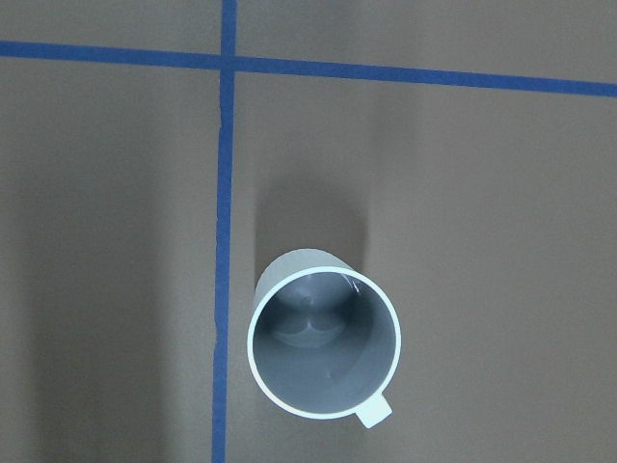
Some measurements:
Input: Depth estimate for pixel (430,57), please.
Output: approx. 324 mm
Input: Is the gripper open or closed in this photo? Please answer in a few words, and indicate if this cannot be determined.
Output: Cannot be determined; no gripper visible.
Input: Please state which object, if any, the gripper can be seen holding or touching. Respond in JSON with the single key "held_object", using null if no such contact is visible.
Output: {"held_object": null}
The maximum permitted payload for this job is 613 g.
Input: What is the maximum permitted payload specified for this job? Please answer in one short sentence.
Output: The maximum permitted payload is 613 g.
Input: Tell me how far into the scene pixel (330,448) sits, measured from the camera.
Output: approx. 344 mm
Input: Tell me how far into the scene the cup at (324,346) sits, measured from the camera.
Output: approx. 322 mm
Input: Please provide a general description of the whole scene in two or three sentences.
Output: The photo shows a pale cup with a small protruding handle, viewed from above, on a plain greyish surface. Two blue lines cross the surface, one running roughly vertically on the left and the other roughly horizontally near the top. A soft shadow lies on the surface beside the cup.
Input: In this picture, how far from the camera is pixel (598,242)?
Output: approx. 354 mm
